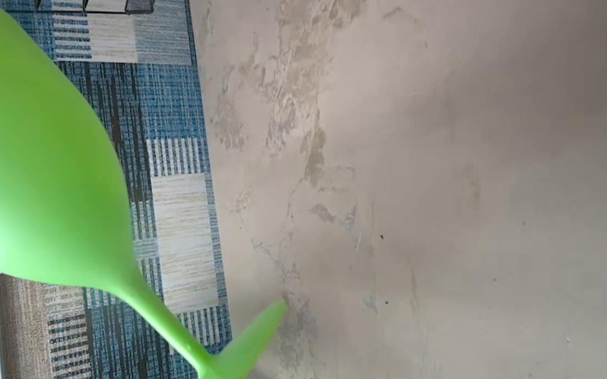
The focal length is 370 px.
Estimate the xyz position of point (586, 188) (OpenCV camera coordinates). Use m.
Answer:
(0.135, 0.001, 0.216)

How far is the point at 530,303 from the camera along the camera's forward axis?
0.785ft

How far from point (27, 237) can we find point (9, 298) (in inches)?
23.10

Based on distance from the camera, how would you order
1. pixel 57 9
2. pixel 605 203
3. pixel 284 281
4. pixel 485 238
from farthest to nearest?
1. pixel 57 9
2. pixel 284 281
3. pixel 485 238
4. pixel 605 203

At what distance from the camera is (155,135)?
2.261ft

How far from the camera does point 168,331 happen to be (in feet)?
0.44

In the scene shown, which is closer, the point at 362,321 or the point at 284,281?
the point at 362,321

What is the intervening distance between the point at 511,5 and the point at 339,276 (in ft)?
0.78

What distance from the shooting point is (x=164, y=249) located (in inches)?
26.63

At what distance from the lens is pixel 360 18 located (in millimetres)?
329

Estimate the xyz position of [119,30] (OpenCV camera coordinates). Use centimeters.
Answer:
(-35.5, -28.8, 67.2)

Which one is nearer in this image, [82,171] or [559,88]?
[82,171]

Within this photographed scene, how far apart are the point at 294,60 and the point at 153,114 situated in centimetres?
39.6

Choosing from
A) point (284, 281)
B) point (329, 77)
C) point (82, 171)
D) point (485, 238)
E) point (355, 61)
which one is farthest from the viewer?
point (284, 281)

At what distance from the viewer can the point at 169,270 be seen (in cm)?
67.7

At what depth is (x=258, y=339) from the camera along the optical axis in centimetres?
13.7

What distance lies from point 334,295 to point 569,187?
222 millimetres

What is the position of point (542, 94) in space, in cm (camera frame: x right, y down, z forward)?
(12.1, -4.6, 22.8)

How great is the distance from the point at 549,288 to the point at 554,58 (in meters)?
0.11

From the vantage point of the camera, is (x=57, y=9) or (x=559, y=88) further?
(x=57, y=9)

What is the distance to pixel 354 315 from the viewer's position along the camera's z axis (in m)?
0.36

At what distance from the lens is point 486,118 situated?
0.827ft

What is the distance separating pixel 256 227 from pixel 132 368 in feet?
1.21
